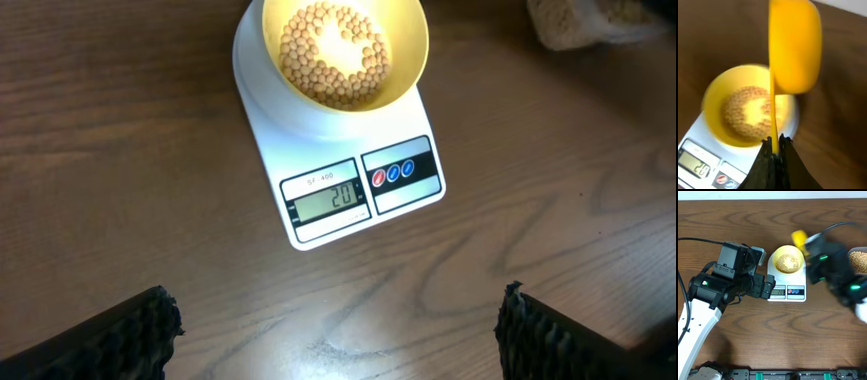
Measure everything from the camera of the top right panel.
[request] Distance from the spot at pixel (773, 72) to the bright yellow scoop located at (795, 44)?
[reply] 0.8 inches
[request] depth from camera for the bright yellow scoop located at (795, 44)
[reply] 3.7 inches
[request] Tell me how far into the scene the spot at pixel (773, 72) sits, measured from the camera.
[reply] 3.9 inches
